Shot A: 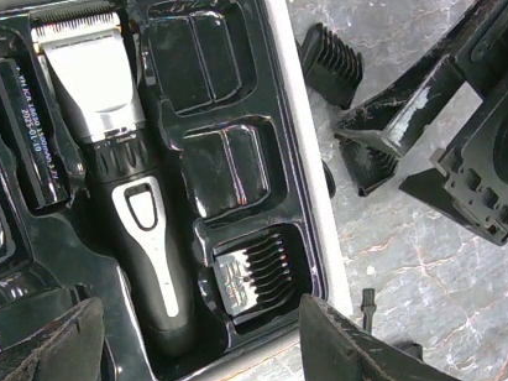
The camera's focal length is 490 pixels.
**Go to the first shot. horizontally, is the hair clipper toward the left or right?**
Left.

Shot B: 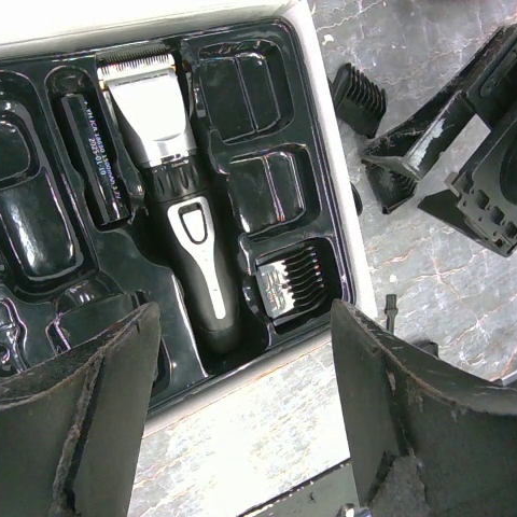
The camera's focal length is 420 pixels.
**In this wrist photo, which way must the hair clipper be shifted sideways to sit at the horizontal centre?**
Right.

